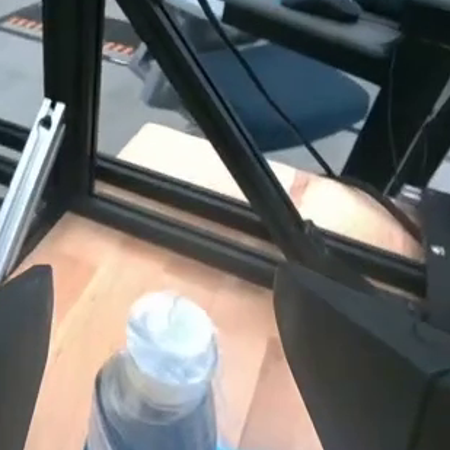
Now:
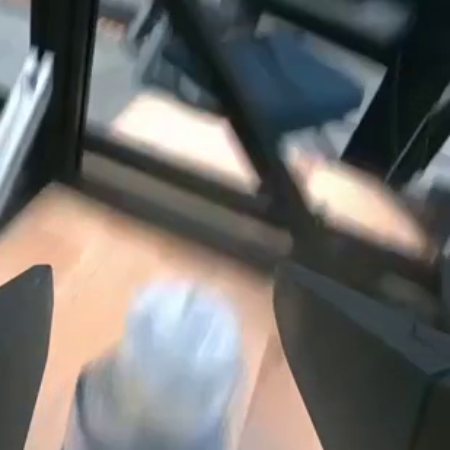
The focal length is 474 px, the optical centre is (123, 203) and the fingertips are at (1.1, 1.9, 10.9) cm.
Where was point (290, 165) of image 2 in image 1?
[281, 182]
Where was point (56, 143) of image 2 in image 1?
[70, 174]
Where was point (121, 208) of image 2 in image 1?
[131, 233]
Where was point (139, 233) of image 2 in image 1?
[148, 255]
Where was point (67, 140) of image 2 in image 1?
[80, 171]
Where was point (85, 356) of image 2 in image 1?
[99, 365]
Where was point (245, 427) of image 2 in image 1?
[246, 423]
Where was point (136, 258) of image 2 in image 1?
[146, 277]
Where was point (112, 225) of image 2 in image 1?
[124, 248]
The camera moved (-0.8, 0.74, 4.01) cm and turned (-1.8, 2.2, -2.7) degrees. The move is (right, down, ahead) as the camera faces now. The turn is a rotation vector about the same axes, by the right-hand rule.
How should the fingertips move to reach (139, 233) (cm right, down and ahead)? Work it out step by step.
Match in image 1: (148, 255)
Lens distortion: small
Without the rotation = (148, 255) rotated by (1.8, -2.2, 2.7) degrees = (128, 241)
Parallax in x = 128 - 139 = -11 px
Pixels from centre = 128 - 123 = 5 px
Depth = (focal length * move right - pixels from centre * move ahead) / parallax = (474 * (-0.8) - 5 * 4.01) / (-11) = (-379.2 - 20.05) / (-11) = -399.25 / (-11) = 36.3 cm
Right of the camera = (x - centre x) * depth / focal length = (139 - 123) * 36.3 / 474 = 1.2 cm
Down from the camera = (y - centre y) * depth / focal length = (233 - 203) * 36.3 / 474 = 2.3 cm
From the fingertips = (right, down, depth) - fingertips = (1.2, 2.3, 36.3) - (1.1, 1.9, 10.9) = (0.1, 0.4, 25.4) cm
Between the fingers? no
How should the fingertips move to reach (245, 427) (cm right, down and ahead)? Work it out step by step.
Match in image 1: (246, 423)
Lens distortion: small
Without the rotation = (246, 423) rotated by (1.8, -2.2, 2.7) degrees = (215, 408)
Parallax in x = 215 - 245 = -30 px
Pixels from centre = 215 - 123 = 92 px
Depth = (focal length * move right - pixels from centre * move ahead) / parallax = (474 * (-0.8) - 92 * 4.01) / (-30) = (-379.2 - 368.92) / (-30) = -748.12 / (-30) = 24.9 cm
Right of the camera = (x - centre x) * depth / focal length = (245 - 123) * 24.9 / 474 = 6.4 cm
Down from the camera = (y - centre y) * depth / focal length = (427 - 203) * 24.9 / 474 = 11.8 cm
From the fingertips = (right, down, depth) - fingertips = (6.4, 11.8, 24.9) - (1.1, 1.9, 10.9) = (5.3, 9.9, 14.0) cm
Between the fingers? no
